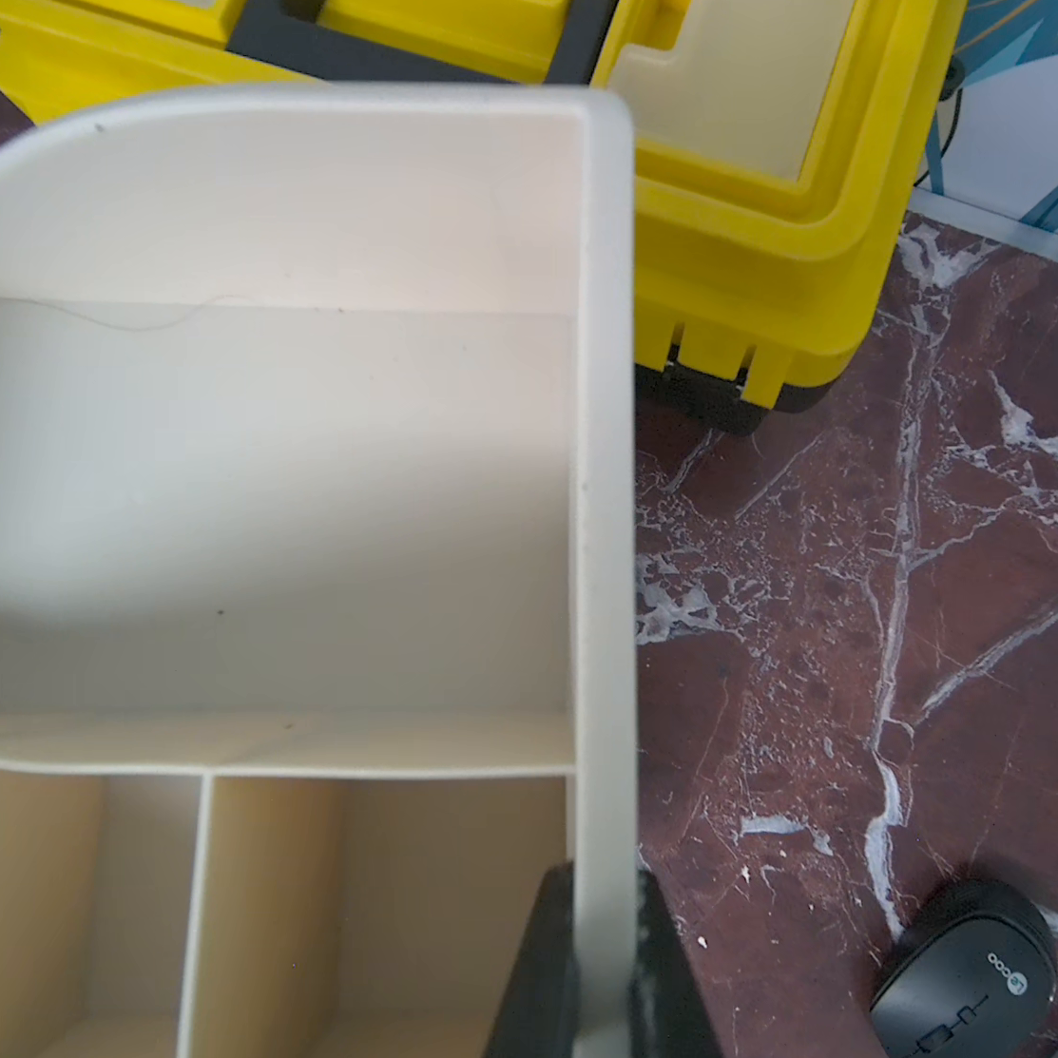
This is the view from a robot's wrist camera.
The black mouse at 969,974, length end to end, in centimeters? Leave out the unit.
9.9
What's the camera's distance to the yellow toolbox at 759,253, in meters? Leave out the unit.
0.202
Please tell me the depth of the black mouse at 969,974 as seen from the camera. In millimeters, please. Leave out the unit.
307
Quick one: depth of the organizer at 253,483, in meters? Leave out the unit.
0.151
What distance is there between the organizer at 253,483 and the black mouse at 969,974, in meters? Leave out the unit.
0.368
